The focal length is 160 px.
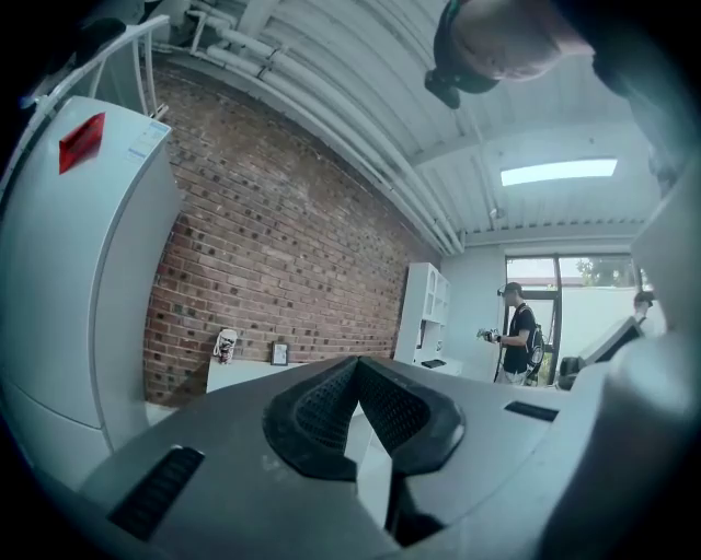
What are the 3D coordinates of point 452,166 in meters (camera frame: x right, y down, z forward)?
(1.098, -1.231, 1.477)

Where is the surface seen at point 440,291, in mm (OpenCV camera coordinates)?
(1166, 197, 2075)

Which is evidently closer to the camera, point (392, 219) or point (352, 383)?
point (352, 383)

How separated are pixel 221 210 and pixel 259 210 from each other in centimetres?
22.1

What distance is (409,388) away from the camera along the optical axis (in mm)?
67

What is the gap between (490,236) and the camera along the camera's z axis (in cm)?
229.5

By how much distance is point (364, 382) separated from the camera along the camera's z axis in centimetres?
9.6

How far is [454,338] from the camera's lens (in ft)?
7.585

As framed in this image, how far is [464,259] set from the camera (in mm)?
2591

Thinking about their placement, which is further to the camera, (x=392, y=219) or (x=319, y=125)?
(x=392, y=219)

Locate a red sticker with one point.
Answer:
(82,143)

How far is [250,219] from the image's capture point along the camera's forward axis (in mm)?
861

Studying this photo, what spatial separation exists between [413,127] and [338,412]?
75.85 inches

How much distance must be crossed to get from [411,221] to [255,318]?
6.973ft

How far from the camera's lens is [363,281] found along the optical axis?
149.9cm

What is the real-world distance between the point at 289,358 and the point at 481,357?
2.595 m

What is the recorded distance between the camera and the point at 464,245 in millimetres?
2604

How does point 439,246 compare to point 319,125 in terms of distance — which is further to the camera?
point 439,246
